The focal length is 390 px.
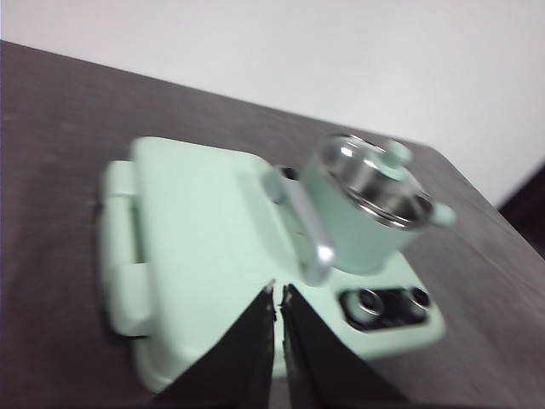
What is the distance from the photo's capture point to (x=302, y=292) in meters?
0.343

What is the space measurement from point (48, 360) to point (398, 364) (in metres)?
0.359

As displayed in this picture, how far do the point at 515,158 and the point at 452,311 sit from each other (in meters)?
1.006

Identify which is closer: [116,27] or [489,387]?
[489,387]

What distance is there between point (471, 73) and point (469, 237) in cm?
44.4

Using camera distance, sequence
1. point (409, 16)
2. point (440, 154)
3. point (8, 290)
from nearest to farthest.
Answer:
point (8, 290)
point (409, 16)
point (440, 154)

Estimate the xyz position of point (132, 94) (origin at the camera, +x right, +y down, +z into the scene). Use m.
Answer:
(-0.234, -0.177, 0.620)

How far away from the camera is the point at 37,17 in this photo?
56.9 cm

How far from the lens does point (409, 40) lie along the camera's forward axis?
2.746 ft

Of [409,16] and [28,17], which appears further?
[409,16]

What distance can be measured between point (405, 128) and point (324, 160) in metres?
0.699

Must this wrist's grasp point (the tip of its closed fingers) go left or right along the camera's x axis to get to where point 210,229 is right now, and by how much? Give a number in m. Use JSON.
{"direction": "left", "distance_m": 0.062}

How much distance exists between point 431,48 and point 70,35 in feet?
2.376

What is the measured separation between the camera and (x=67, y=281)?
348mm

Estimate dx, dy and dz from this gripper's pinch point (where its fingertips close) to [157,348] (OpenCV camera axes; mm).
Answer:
(-86, 71, 147)

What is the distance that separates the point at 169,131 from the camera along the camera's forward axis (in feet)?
1.931

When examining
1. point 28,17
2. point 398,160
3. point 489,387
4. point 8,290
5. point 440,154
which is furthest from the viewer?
point 440,154

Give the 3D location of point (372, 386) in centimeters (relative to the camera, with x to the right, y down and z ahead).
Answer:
(1.7, 3.3, 7.1)

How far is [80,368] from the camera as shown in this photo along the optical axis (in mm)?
303

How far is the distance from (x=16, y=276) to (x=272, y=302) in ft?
1.019

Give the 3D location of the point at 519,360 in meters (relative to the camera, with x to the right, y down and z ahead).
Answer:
(0.352, 0.228, 0.566)

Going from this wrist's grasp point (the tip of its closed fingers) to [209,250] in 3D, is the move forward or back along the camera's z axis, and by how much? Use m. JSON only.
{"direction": "forward", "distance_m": 0.206}

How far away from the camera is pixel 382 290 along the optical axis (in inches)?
17.65

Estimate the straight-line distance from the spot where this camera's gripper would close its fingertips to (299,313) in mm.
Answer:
25

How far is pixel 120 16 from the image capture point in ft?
1.994

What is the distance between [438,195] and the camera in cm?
88.3

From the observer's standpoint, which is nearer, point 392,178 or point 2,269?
point 2,269
